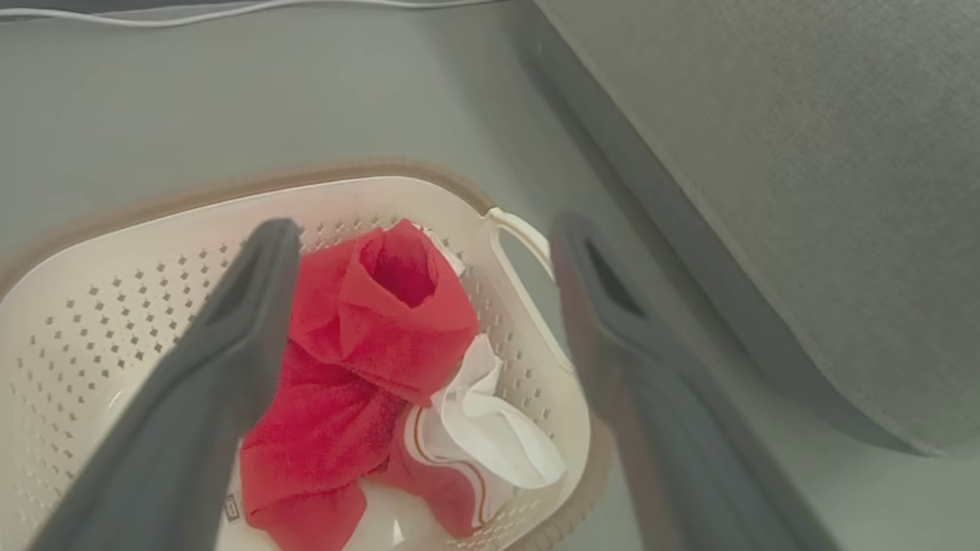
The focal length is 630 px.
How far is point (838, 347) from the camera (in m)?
0.411
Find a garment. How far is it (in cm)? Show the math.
Position in the image: (380, 329)
Edges: (248, 519), (427, 238)
Size in the image = sqrt((427 - 248)^2 + (519 - 238)^2) = 333 px
Real size ≈ 19.8 cm
Depth = focal length * real size / size in the image = 630 * 19.8 / 333 = 37.5 cm
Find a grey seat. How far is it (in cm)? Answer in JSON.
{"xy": [906, 78], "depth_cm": 34.9}
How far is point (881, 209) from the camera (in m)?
0.368
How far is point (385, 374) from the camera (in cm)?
37.7
